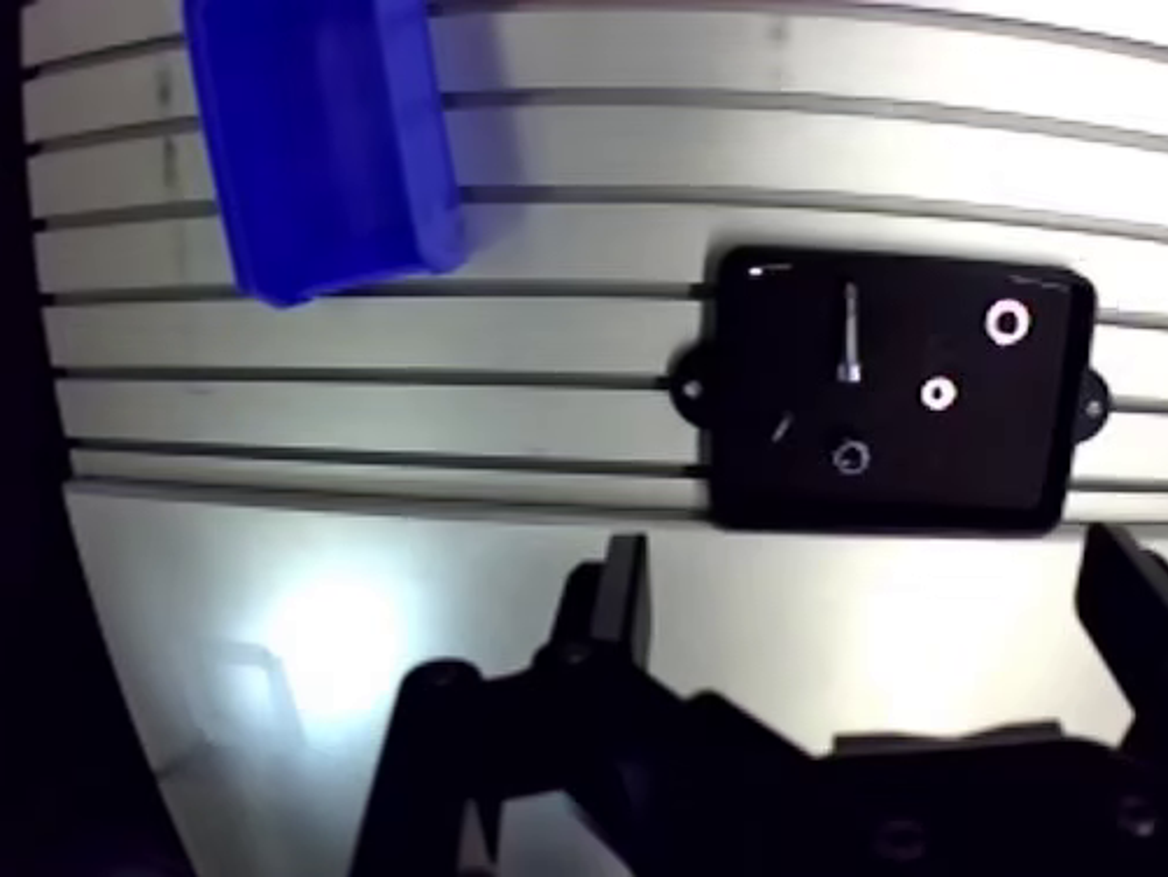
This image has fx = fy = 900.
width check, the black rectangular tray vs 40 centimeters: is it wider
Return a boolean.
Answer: false
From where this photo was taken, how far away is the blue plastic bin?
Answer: 42.8 centimeters
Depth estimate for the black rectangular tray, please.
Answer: 48.3 centimeters
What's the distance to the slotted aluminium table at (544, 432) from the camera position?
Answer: 48.8 centimeters
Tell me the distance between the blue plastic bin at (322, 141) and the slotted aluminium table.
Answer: 20.4 centimeters
